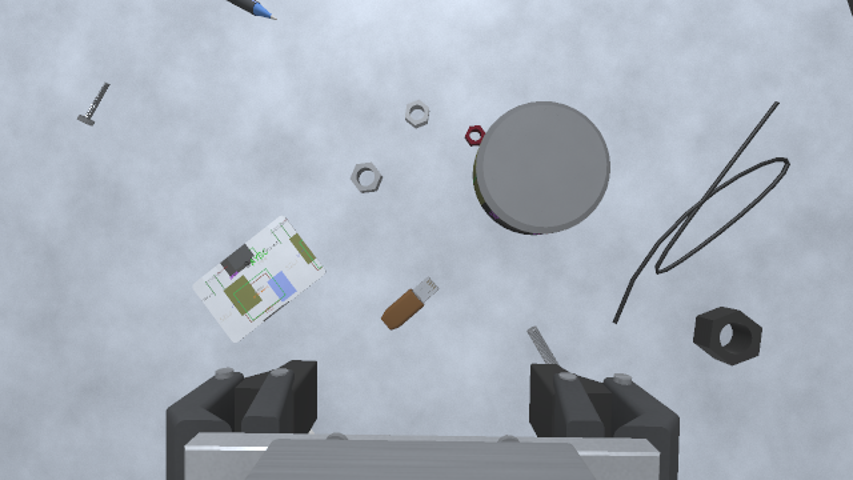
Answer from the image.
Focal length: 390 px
The gripper should point straight at the can at pixel (541, 168). How far must it move in each in-plane direction?
Options: left 0.074 m and down 0.090 m | left 0.074 m and up 0.090 m | right 0.074 m and up 0.090 m | right 0.074 m and down 0.090 m
Answer: right 0.074 m and up 0.090 m
Is the nut at pixel (739, 340) positioned to the left or right of the gripper in this frame?
Options: right | left
Answer: right
Which way is the nut at pixel (475, 130) from the gripper, left or right?
Options: right | left
Answer: right
Where does the bolt at pixel (541, 346) sit laterally compared with the fingertips?
Options: right 0.080 m | left 0.080 m
Answer: right 0.080 m
In gripper-forward terms, how far away is the nut at pixel (739, 340) from the tips?
Options: 0.138 m | 0.080 m | 0.240 m
Answer: 0.138 m
Determine if the end effector, advanced 0.1 m along its pointing direction, would still be short of the nut at pixel (412, 108).
Options: Yes | No
Answer: Yes
To line the hand up with the card at pixel (259, 279), how far left or right, and how far up or down?
Options: right 0.121 m and up 0.015 m | left 0.121 m and up 0.015 m
Answer: left 0.121 m and up 0.015 m
whats the distance to the plug at pixel (408, 304) from the gripper fingers
Options: 0.142 m | 0.073 m
Answer: 0.142 m
